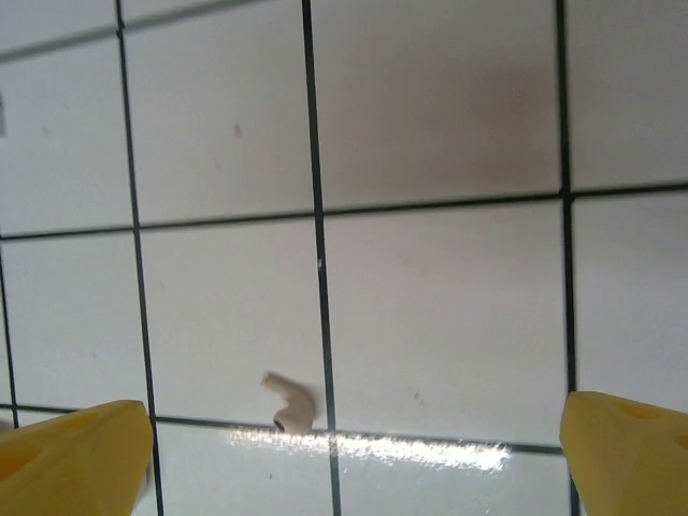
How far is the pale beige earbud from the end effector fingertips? Approximately 4.4 inches.
